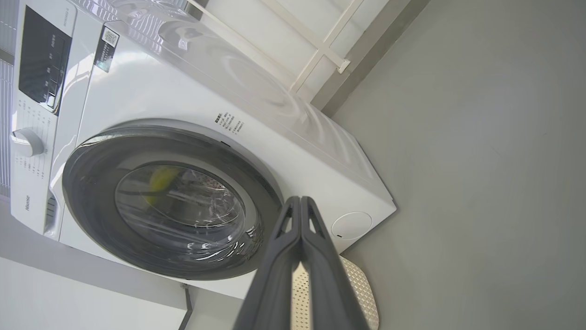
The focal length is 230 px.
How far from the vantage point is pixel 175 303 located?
153.9cm

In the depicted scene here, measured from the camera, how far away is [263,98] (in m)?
0.50

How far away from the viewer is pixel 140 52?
1.089ft

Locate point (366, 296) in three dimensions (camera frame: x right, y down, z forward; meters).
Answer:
(0.155, 0.278, 0.476)

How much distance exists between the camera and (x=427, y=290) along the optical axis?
419 millimetres

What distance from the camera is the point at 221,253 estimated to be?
22.94 inches

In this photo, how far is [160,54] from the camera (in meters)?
0.35

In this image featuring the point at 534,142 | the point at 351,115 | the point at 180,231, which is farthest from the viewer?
the point at 351,115

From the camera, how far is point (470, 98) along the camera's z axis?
53.9 centimetres

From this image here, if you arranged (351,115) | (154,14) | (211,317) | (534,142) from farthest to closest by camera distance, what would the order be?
1. (211,317)
2. (351,115)
3. (154,14)
4. (534,142)

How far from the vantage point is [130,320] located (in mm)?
1480

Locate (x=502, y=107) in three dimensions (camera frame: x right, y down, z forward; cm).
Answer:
(43.9, -12.1, 46.0)

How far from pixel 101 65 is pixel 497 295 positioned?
695 millimetres

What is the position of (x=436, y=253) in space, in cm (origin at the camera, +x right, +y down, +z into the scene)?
(28.1, 17.4, 43.7)

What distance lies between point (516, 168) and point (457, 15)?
62.8cm

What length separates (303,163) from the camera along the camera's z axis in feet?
1.50

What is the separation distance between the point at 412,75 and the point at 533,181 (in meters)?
0.55

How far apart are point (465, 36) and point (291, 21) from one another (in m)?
0.63

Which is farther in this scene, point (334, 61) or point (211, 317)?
point (211, 317)

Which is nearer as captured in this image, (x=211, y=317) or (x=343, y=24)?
(x=343, y=24)

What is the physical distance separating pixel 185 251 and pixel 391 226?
1.756 feet

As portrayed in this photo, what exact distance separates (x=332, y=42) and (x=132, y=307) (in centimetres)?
198.7

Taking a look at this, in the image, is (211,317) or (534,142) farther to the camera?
(211,317)
